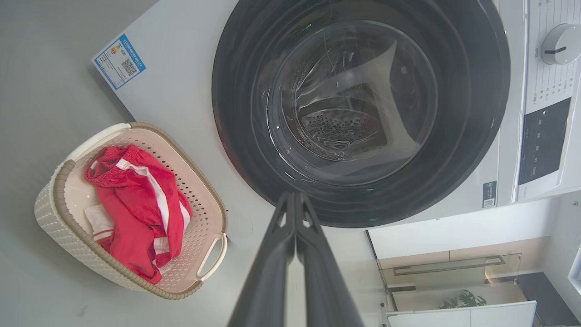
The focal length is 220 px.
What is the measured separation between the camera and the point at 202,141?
0.426m

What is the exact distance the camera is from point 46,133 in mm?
356

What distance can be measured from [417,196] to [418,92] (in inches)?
6.94

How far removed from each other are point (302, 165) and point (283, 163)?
0.137ft

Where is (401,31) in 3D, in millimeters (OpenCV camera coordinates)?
(155, -206, 301)

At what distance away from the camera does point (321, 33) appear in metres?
0.335

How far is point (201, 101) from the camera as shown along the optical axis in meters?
0.387

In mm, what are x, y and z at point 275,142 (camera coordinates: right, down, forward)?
(-31, -69, 444)

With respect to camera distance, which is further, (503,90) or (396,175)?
(396,175)

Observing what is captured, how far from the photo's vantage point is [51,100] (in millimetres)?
378

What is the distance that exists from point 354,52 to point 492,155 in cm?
28.5

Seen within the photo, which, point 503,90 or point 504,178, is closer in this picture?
point 503,90

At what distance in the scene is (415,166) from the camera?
0.385 meters

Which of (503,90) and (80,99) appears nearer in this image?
(503,90)

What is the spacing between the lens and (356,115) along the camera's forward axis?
0.412 metres

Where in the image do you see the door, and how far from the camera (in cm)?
(358, 113), 40.9 cm

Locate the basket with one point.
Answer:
(91, 253)

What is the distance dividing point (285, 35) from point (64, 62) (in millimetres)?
436

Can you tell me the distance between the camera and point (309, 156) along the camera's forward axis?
46.1 cm
